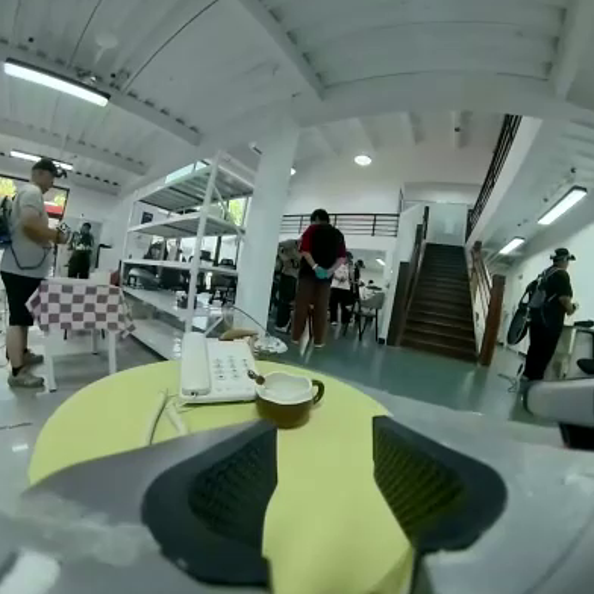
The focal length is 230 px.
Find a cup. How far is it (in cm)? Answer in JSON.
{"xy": [287, 397], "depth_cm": 35.1}
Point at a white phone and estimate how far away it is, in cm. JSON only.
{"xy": [215, 368], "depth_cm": 42.1}
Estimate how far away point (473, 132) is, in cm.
419.9
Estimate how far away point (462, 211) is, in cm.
523.1
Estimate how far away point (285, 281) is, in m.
3.20
